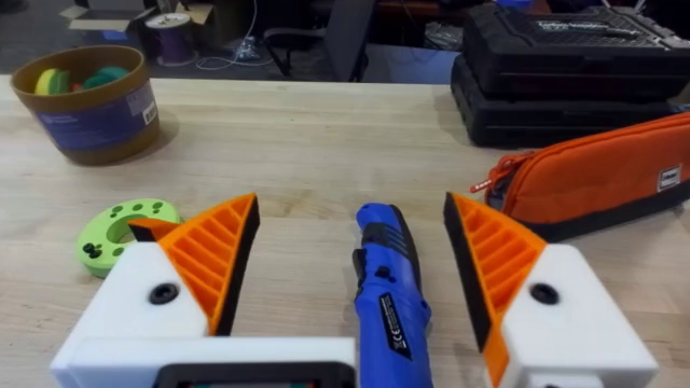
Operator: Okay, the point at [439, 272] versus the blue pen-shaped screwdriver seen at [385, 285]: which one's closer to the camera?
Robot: blue pen-shaped screwdriver seen at [385, 285]
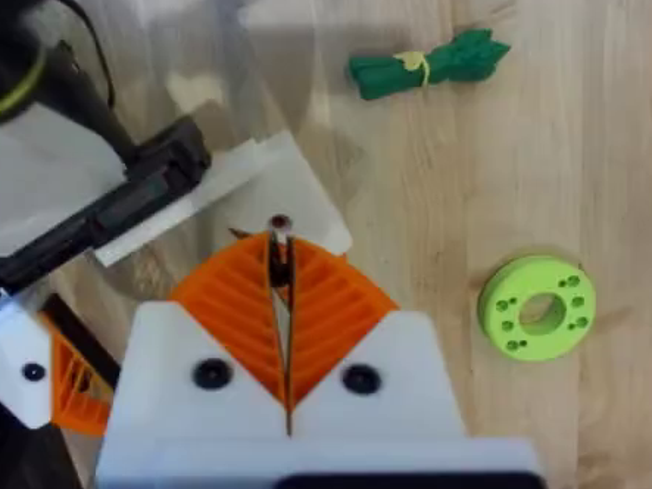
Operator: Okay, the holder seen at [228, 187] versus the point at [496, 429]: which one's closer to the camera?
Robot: holder seen at [228, 187]
